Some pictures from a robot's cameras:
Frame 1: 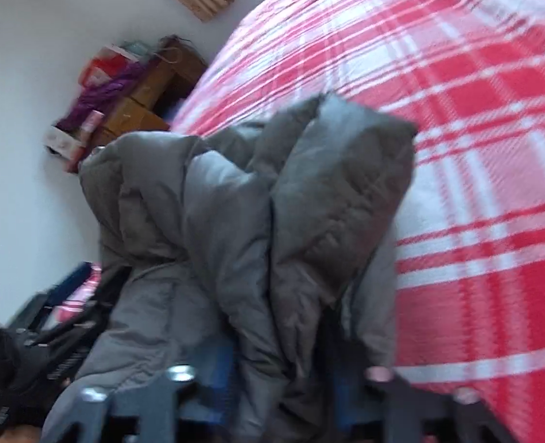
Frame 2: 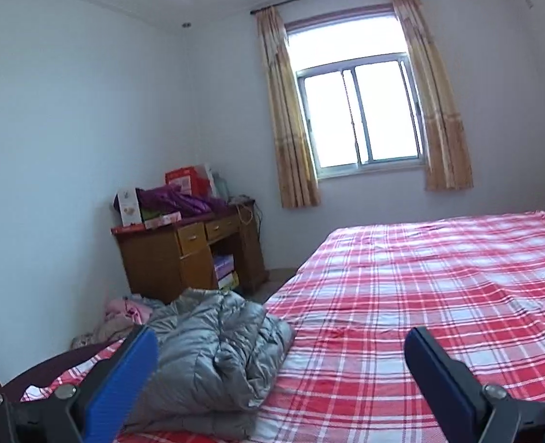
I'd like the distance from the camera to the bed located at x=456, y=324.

around 46 cm

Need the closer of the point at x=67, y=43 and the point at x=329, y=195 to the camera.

the point at x=67, y=43

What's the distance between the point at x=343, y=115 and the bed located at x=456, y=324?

around 223 cm

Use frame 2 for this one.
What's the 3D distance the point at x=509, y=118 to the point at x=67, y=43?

around 338 cm

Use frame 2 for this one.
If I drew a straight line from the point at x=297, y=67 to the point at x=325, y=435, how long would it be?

around 271 cm

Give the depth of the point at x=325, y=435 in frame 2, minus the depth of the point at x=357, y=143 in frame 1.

17 cm

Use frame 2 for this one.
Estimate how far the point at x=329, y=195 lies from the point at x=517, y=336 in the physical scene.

around 214 cm

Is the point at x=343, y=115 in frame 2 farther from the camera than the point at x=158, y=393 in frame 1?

yep

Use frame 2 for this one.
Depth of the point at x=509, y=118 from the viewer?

around 172 cm

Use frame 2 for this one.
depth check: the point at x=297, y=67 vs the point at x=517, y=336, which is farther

the point at x=297, y=67

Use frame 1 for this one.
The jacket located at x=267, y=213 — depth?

around 11 cm

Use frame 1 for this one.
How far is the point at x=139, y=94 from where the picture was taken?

around 166 cm

